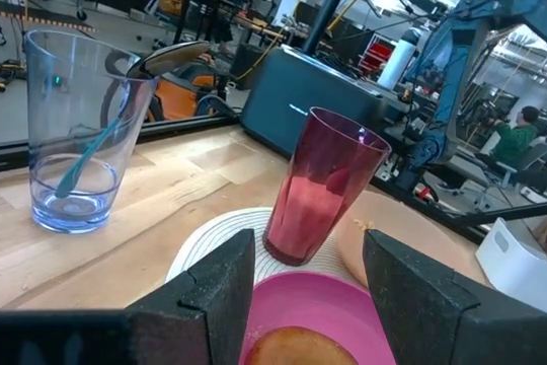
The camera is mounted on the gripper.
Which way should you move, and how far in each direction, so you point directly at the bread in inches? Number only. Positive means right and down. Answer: [-0.1, 5.8]
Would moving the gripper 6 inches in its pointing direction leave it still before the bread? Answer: no
